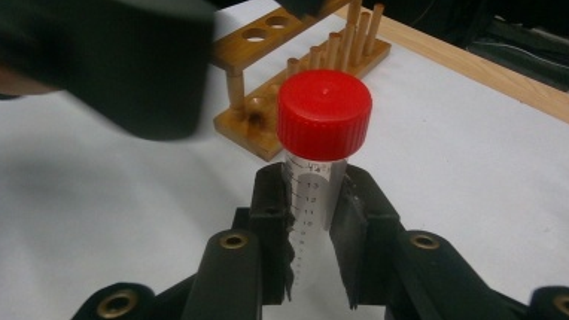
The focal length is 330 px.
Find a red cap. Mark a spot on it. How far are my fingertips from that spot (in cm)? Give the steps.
Where the fingertips would meet: at (303, 192), depth: about 11.2 cm
Red cap: at (325, 103), depth: about 5.8 cm
Forward = object depth - fingertip depth = 5.8 - 11.2 = -5.4 cm
Right of the fingertips: about 0.0 cm
Down from the fingertips: about -1.9 cm
Distance = sqrt(forward^2 + right^2 + down^2) = sqrt((-5.4)^2 + 0.0^2 + (-1.9)^2) = 5.7 cm
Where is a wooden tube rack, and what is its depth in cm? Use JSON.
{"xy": [353, 51], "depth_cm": 35.0}
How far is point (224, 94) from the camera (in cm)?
35.2
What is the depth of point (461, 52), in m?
0.453
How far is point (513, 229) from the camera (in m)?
0.243
